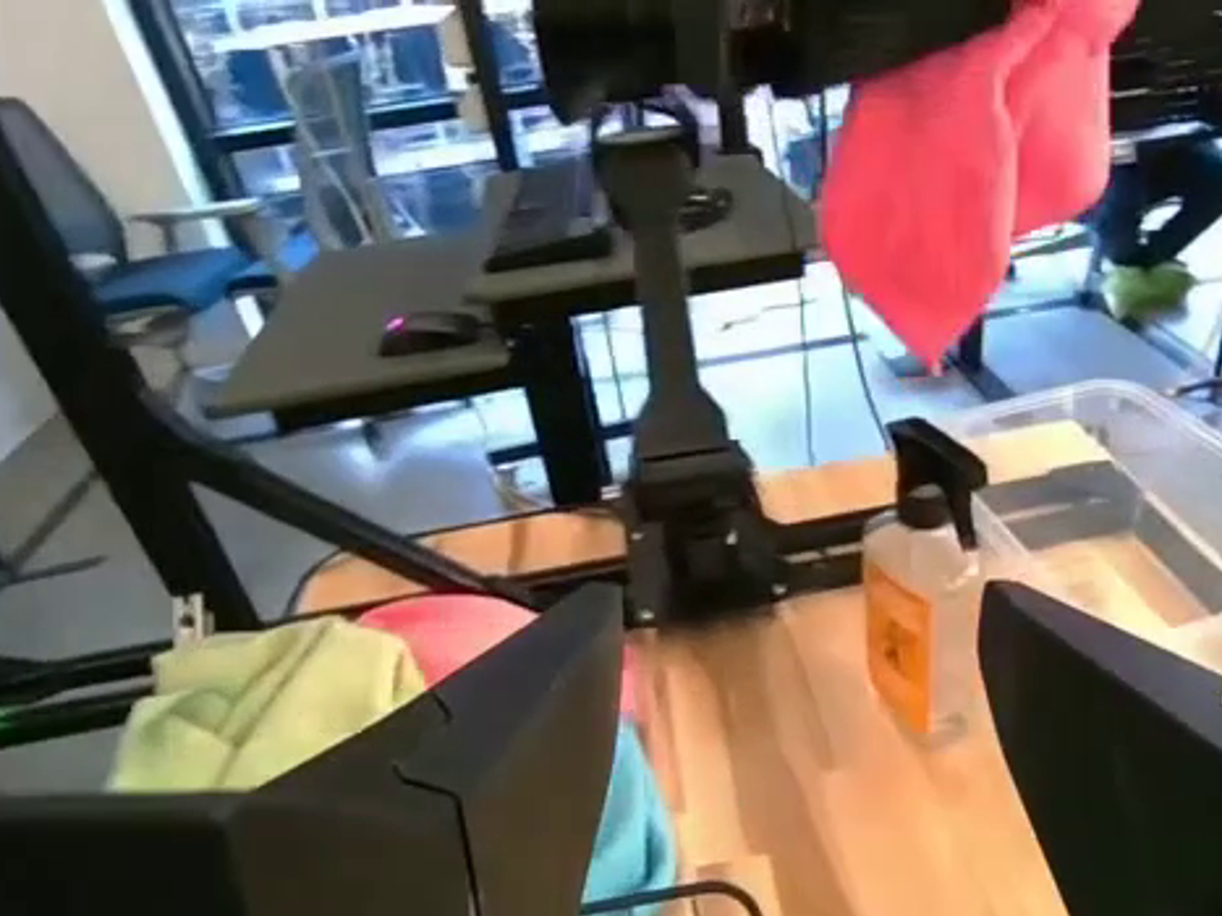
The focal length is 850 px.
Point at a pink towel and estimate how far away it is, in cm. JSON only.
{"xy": [974, 147], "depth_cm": 33.6}
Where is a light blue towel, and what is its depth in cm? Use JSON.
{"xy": [631, 864], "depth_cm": 48.5}
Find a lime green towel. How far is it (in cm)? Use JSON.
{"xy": [265, 694], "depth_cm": 53.7}
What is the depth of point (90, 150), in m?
2.901
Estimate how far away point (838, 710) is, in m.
0.598
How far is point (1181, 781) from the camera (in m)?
0.066
